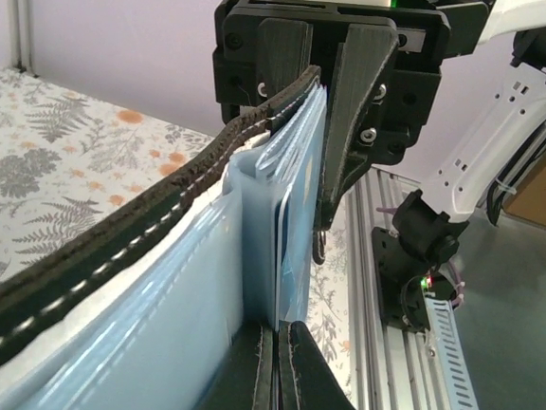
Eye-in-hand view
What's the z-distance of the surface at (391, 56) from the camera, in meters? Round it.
0.15 meters
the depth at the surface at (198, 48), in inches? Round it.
30 inches
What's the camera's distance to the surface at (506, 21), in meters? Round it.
0.30 meters
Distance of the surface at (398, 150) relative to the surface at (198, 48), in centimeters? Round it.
67 centimeters
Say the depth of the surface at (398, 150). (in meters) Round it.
0.20 meters
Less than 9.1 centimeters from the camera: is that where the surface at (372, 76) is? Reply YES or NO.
NO
